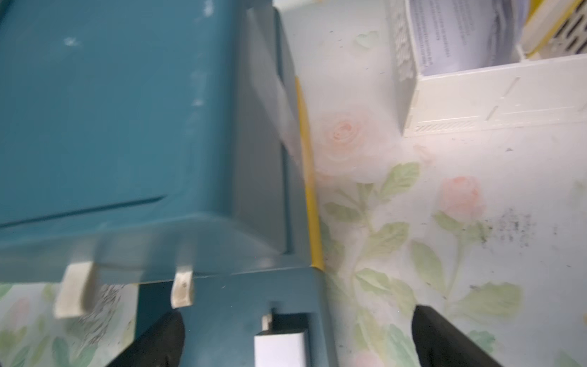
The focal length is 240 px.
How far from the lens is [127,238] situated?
0.082 m

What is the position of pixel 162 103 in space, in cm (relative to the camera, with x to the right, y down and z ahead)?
(-4.8, -2.7, 8.5)

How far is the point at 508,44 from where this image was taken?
0.693ft

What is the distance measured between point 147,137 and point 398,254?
25.4 centimetres

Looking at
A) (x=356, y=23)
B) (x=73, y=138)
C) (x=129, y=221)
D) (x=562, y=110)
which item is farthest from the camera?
(x=356, y=23)

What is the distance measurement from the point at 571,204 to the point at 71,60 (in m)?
0.408

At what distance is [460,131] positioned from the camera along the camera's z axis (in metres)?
0.286

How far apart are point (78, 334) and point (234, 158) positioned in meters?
0.412

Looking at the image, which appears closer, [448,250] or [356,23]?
[448,250]

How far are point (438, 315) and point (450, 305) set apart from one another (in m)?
0.187

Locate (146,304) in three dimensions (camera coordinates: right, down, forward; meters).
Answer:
(-0.152, 0.116, 0.244)

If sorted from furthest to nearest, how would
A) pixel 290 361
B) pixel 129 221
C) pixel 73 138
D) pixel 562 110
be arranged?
pixel 562 110
pixel 290 361
pixel 73 138
pixel 129 221

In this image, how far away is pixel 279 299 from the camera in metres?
0.269

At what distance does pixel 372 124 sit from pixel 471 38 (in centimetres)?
13.2

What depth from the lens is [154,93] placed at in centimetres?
8.9

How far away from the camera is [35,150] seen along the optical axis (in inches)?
3.83

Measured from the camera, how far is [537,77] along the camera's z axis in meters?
0.214

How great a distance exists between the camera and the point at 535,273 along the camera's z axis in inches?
8.90

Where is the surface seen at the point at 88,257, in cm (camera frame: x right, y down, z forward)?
(-9.0, 3.0, 10.3)

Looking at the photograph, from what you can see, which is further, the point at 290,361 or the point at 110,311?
the point at 110,311

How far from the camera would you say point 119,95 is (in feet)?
0.309

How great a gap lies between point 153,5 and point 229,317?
0.903 ft

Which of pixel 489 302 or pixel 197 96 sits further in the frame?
pixel 489 302
